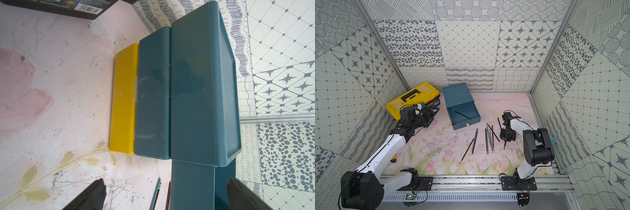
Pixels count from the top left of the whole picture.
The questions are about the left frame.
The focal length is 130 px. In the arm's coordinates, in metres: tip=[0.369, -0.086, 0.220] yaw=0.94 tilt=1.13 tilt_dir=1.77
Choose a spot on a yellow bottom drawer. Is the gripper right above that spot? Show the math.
Yellow bottom drawer: at (124, 100)
Going straight down, the gripper lands at: (61, 167)
Offset right in the image ≈ 0.062 m
Offset up in the image ≈ 0.111 m
Image right, in the arm's axes = (cos(yaw), sin(yaw)) = (cos(0.94), sin(0.94)) = (0.590, 0.808)
Image up, in the arm's axes = (-sin(yaw), cos(yaw)) = (-0.808, 0.590)
Move = offset right * image right + offset up * image up = 0.062 * (0.590, 0.808) + 0.111 * (-0.808, 0.590) = (-0.053, 0.116) m
Goal = tip + move = (0.369, -0.086) + (-0.053, 0.116) = (0.316, 0.030) m
Length of the move = sqrt((-0.053)^2 + 0.116^2) = 0.128 m
Lined up (within 0.02 m)? 0.128 >= 0.02, so no
